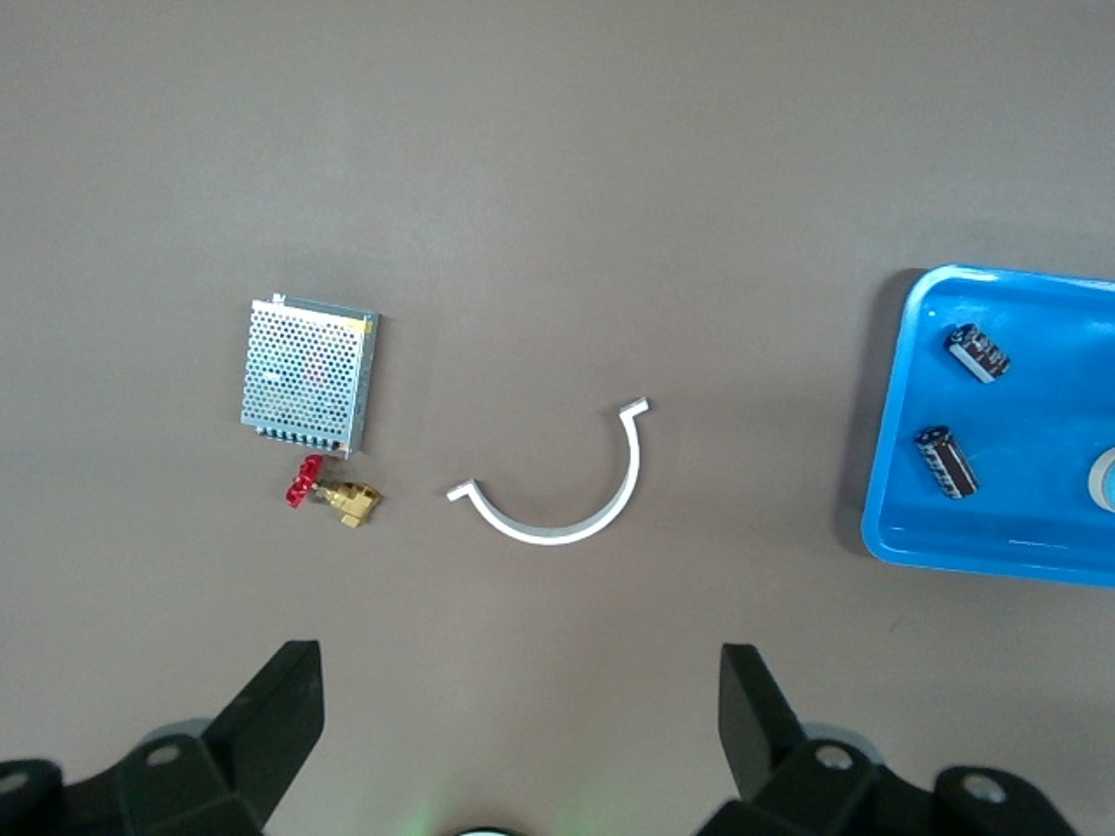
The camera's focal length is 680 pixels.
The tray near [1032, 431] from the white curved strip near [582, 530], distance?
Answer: Somewhere around 416 mm.
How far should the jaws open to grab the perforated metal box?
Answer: I'd say 107 mm.
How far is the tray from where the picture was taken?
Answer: Maybe 604 mm.
